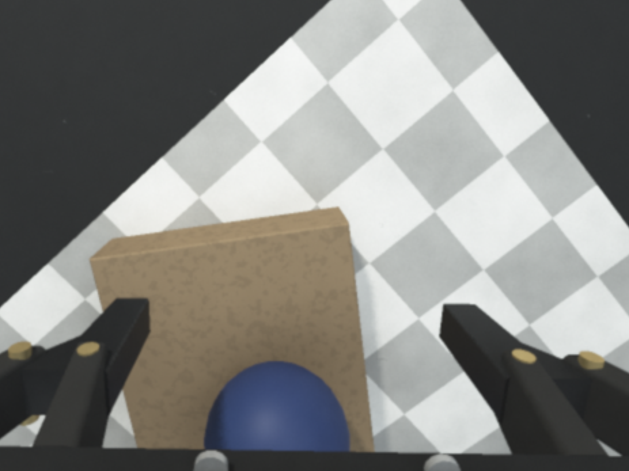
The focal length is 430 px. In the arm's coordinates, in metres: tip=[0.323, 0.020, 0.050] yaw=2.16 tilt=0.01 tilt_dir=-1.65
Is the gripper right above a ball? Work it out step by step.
Ball: pixel (276, 411)
Going straight down, the gripper lands at: (287, 252)
Offset right in the image ≈ -0.004 m
Offset up in the image ≈ -0.043 m
Image right, in the arm's axes = (cos(yaw), sin(yaw)) = (cos(2.16), sin(2.16)) = (-0.556, 0.831)
Image up, in the arm's axes = (-sin(yaw), cos(yaw)) = (-0.831, -0.556)
Move = offset right × image right + offset up × image up = -0.004 × (-0.556, 0.831) + (-0.043) × (-0.831, -0.556) = (0.038, 0.021) m
Goal = tip + move = (0.323, 0.020) + (0.038, 0.021) = (0.361, 0.041) m
Length of the move = √(0.038² + 0.021²) = 0.043 m
Lined up (within 0.02 m)? 0.043 ≥ 0.02, so no
